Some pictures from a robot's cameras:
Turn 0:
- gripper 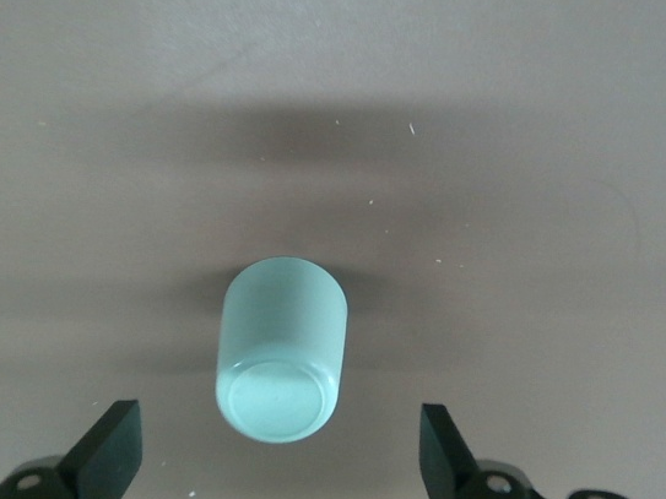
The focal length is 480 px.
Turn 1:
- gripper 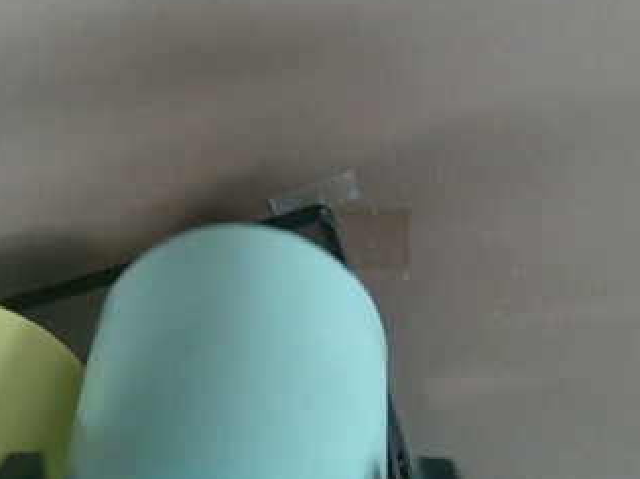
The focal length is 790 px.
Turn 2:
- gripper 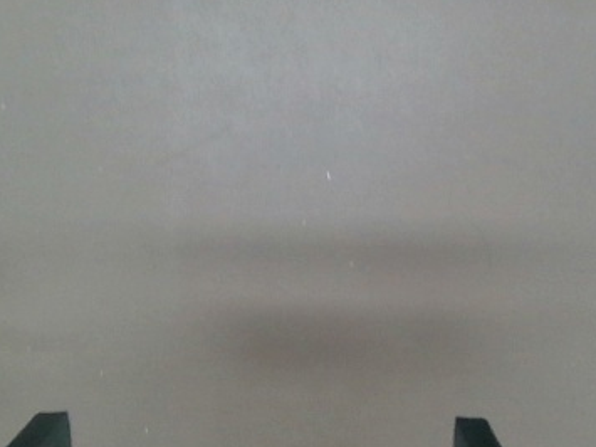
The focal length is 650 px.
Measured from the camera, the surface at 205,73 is 55 cm away.
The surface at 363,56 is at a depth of 55 cm.
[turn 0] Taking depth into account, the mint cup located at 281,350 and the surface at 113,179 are 14 cm apart.
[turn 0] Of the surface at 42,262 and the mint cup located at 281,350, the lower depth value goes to the mint cup located at 281,350.
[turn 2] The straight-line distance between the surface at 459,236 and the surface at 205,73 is 26 cm.
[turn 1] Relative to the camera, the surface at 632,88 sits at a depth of 27 cm.
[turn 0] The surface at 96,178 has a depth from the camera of 26 cm.
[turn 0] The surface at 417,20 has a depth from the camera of 24 cm.
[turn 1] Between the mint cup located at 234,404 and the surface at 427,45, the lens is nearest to the mint cup located at 234,404.
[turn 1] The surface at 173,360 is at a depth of 15 cm.
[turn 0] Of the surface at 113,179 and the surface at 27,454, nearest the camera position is the surface at 113,179.
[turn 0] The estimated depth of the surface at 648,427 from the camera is 34 cm.
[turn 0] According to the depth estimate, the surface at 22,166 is 25 cm from the camera.
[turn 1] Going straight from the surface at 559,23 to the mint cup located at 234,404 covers 18 cm.
